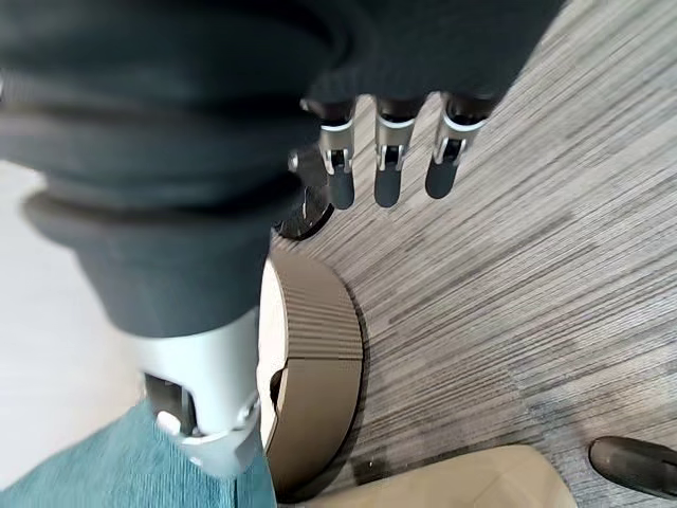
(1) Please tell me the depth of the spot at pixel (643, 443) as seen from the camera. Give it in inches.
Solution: 19.1 inches
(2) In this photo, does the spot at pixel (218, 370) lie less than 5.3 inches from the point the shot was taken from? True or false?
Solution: true
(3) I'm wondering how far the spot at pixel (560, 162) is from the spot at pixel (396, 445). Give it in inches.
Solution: 26.6 inches
